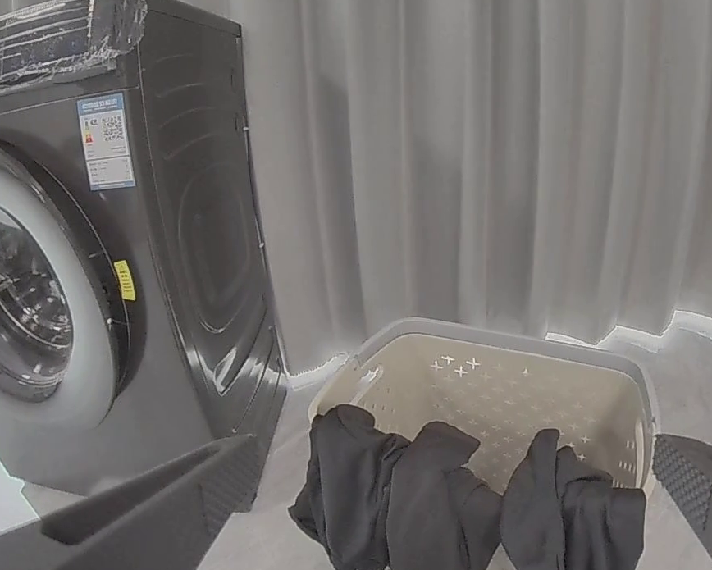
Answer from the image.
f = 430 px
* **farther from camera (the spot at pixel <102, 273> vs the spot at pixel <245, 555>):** spot at pixel <245, 555>
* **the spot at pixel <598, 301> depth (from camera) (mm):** 997
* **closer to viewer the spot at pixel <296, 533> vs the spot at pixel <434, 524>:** spot at pixel <434, 524>
